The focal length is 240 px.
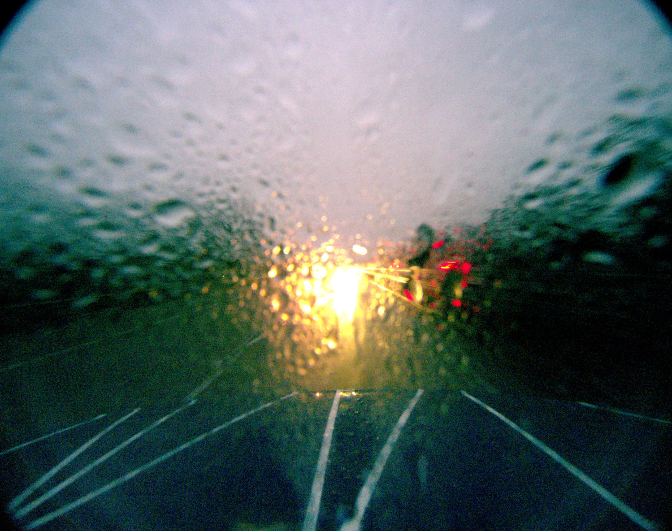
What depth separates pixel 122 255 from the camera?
21.6 m

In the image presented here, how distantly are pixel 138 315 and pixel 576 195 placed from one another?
101ft

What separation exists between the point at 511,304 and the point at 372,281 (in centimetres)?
1843

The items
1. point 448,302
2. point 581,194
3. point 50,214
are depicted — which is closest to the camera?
point 448,302

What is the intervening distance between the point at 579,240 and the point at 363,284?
19972mm

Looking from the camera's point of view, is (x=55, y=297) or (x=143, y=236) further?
(x=143, y=236)

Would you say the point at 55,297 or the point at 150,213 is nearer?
the point at 55,297

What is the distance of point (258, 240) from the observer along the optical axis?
29831 mm

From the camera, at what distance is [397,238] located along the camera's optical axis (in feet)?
77.3

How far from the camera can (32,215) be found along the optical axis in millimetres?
13561

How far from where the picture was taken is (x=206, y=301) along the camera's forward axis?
13714 mm

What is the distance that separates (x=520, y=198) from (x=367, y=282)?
26.5 metres

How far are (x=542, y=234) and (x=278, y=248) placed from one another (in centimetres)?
4123

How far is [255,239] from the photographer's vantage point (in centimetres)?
3061

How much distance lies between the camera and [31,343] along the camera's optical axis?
247 inches

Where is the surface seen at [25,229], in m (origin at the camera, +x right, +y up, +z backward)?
(-16.43, 1.91, -13.07)

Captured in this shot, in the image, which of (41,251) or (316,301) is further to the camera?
(41,251)

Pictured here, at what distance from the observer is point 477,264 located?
117ft

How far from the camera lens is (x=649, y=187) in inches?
671

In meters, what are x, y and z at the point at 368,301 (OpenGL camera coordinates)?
(1.53, -1.68, -11.34)

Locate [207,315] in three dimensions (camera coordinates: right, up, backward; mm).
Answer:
(-4887, -1906, -9274)

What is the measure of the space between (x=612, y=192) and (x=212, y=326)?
26499 mm

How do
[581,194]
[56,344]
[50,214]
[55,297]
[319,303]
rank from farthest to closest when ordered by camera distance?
[581,194]
[50,214]
[55,297]
[319,303]
[56,344]
